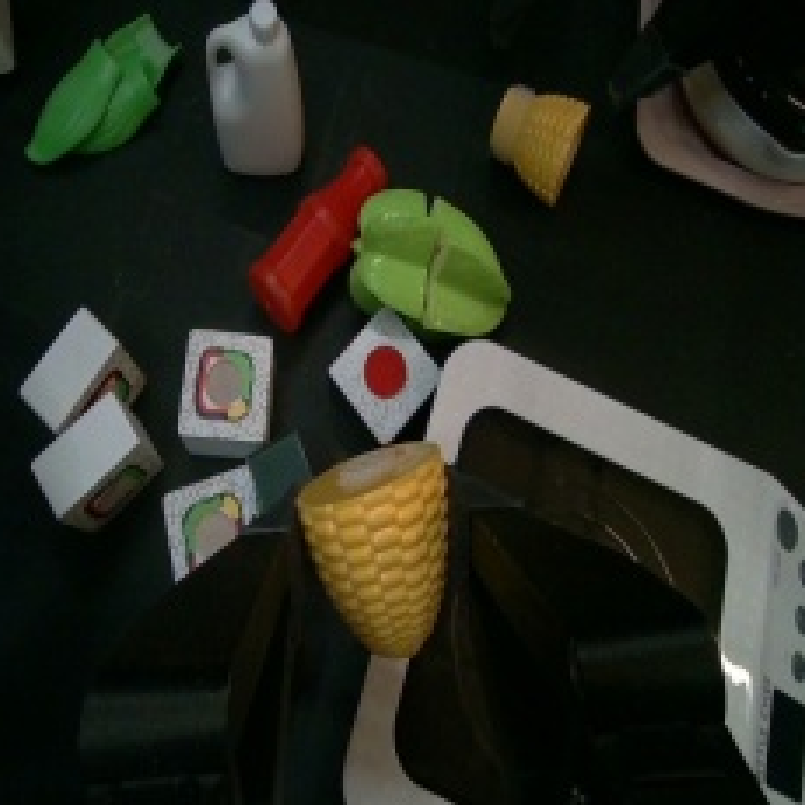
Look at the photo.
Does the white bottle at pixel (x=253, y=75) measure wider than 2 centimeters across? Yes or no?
Yes.
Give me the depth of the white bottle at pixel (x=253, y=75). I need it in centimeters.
23
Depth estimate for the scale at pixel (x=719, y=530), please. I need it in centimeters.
22
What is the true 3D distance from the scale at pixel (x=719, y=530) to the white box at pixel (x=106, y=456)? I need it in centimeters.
25
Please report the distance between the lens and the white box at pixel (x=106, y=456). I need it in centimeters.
21
